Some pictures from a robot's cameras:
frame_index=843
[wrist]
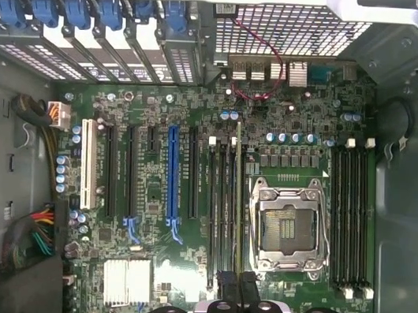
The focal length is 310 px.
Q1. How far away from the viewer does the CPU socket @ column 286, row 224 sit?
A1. 307 mm

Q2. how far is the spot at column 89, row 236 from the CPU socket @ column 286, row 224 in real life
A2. 197 mm

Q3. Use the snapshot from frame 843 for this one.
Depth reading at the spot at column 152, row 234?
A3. 310 mm

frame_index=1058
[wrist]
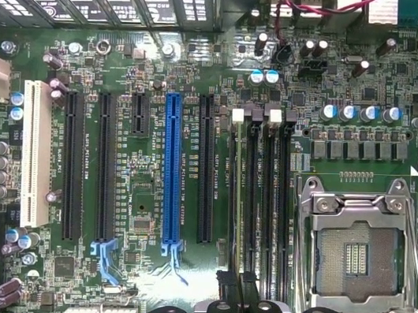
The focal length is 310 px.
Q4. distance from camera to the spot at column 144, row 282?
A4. 192 mm

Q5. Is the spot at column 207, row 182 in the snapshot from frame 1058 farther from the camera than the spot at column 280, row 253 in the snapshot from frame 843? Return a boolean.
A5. False

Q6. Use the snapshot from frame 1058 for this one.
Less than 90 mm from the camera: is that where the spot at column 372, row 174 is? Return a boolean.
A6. False

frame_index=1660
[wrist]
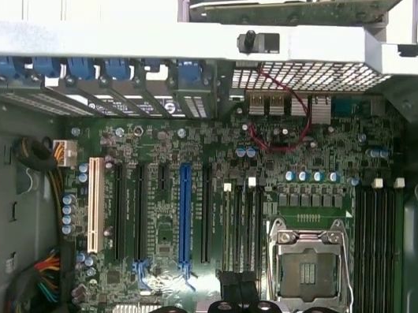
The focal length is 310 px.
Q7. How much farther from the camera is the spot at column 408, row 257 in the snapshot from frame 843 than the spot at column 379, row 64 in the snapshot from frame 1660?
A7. 104 mm

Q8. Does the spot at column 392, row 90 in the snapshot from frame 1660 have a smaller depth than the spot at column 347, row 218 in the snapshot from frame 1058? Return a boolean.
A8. False

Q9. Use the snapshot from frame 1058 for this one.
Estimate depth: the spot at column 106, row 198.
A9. 190 mm

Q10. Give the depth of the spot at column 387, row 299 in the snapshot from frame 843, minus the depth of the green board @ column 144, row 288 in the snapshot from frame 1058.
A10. 93 mm

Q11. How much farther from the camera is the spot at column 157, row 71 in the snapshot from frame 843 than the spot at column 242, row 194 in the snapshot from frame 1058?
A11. 86 mm

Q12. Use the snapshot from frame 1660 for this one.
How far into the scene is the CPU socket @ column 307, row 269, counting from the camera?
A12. 283 mm

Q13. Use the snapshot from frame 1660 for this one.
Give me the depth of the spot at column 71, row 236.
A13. 296 mm

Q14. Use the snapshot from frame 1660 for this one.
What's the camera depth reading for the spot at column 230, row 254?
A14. 288 mm

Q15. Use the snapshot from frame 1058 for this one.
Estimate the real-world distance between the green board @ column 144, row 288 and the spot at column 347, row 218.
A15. 133 mm

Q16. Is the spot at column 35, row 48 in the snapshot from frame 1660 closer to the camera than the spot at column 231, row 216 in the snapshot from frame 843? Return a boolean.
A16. True

